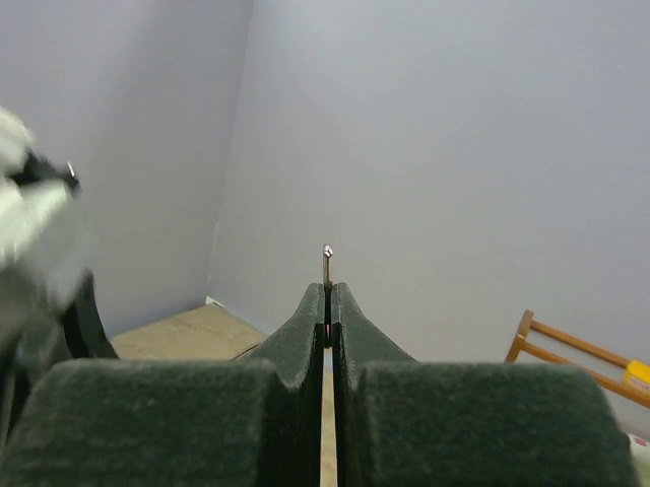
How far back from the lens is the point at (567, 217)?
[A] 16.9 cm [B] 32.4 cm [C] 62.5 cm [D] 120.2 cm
[C]
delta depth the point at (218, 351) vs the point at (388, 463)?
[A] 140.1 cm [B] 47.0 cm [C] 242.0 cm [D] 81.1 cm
[D]
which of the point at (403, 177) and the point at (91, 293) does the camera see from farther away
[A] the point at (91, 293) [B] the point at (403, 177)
[B]
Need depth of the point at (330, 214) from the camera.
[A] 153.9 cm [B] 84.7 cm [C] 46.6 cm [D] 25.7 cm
[B]
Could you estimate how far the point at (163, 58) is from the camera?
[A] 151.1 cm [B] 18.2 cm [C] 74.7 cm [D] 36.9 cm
[C]
